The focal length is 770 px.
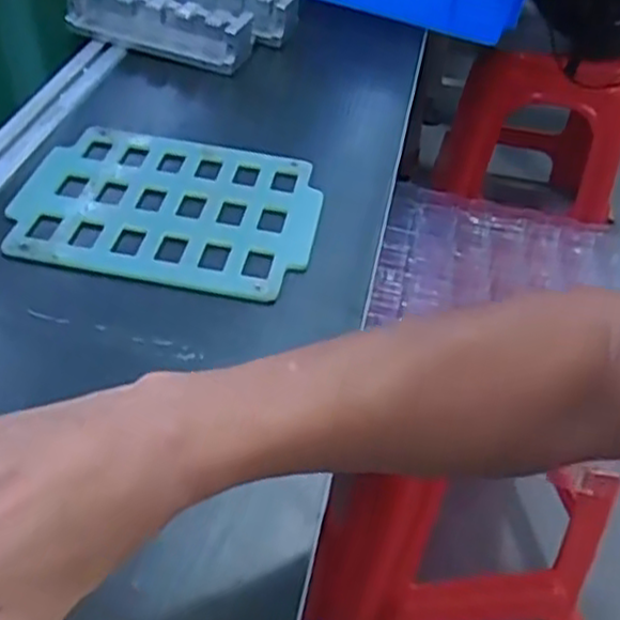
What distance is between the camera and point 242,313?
52.3cm

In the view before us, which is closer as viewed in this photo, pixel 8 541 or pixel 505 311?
pixel 8 541

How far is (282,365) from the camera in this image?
327mm

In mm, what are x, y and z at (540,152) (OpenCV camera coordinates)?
(609, -418, 2048)

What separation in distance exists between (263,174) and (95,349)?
229 mm

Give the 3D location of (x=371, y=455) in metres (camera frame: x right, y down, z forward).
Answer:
(0.026, 0.062, 0.329)

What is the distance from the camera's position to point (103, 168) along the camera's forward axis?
621 millimetres

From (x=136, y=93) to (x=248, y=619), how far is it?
0.582 meters

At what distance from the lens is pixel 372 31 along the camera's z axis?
0.904 metres

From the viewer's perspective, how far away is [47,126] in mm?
662

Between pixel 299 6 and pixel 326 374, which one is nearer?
pixel 326 374

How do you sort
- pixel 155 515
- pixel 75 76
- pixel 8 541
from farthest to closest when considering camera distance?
pixel 75 76 > pixel 155 515 > pixel 8 541

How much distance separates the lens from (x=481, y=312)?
34.3 centimetres

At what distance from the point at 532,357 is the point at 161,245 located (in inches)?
12.69

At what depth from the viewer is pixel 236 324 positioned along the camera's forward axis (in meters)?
0.516

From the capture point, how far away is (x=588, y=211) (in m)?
2.225

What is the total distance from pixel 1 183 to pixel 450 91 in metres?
1.927

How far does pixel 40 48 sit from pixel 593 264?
36.61 inches

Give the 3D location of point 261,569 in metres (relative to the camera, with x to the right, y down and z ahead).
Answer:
(-0.026, 0.136, 0.409)

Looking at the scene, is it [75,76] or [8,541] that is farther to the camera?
[75,76]

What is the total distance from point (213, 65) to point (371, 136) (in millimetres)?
185

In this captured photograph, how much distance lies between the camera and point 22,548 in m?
0.260

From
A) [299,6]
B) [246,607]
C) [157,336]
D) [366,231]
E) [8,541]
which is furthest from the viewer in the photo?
[299,6]
